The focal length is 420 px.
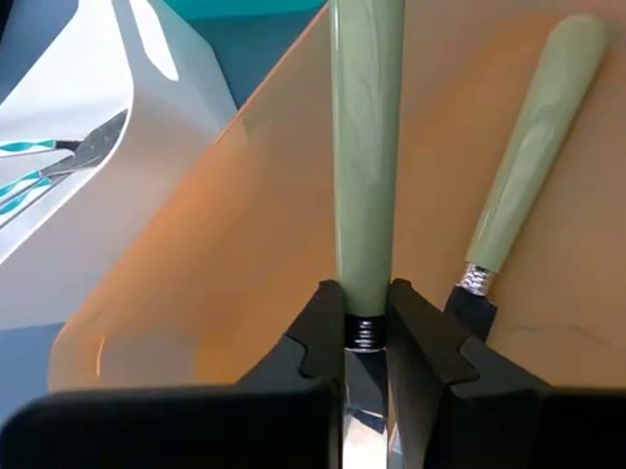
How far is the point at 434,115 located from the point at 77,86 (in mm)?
219

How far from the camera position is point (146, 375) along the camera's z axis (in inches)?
7.94

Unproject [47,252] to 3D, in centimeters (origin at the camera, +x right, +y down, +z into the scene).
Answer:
(-11.7, 0.8, 19.0)

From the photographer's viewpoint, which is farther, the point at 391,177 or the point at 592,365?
the point at 592,365

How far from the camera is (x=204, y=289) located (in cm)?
20.2

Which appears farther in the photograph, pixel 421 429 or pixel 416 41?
pixel 416 41

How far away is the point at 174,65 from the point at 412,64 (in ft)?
0.343

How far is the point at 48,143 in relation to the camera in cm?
24.4

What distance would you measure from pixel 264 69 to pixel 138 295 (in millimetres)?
136

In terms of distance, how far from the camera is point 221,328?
222mm

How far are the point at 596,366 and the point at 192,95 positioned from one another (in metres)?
0.187

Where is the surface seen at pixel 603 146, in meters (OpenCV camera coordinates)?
(0.100, -0.030, 0.142)

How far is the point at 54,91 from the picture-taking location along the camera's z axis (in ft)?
0.862

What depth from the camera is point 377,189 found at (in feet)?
0.308

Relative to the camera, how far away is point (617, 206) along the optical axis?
13.7 centimetres

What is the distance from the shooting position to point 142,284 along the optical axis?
0.589ft

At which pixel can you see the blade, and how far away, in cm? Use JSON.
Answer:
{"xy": [365, 378], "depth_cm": 9.9}
